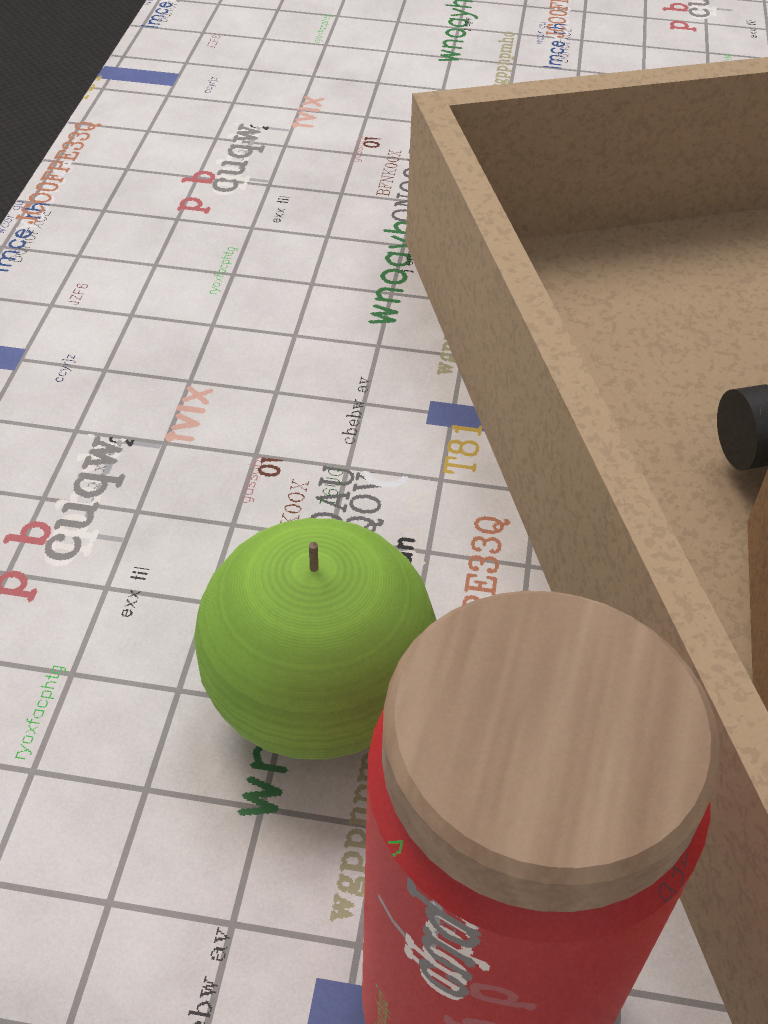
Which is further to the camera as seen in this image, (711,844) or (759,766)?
(711,844)

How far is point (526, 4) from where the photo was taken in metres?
0.705

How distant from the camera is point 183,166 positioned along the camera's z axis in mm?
580

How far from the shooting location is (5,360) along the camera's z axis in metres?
0.482

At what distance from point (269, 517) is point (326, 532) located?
9.3 centimetres

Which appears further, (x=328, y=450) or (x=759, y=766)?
(x=328, y=450)

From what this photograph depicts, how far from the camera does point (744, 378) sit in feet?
1.579

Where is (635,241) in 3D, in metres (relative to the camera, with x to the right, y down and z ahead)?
(0.117, -0.126, 0.542)

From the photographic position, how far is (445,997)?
23.4 cm

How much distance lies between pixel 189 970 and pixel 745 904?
149 millimetres

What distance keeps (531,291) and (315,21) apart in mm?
366

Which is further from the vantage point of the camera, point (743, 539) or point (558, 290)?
point (558, 290)

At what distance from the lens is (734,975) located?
12.09 inches

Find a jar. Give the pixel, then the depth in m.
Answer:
(530, 813), 0.195 m

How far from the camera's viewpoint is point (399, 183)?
57.5 cm

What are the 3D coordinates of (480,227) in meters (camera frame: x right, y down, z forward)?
(0.035, -0.104, 0.425)

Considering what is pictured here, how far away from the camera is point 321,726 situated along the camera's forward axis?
1.063 feet

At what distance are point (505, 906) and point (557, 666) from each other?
4.3 cm
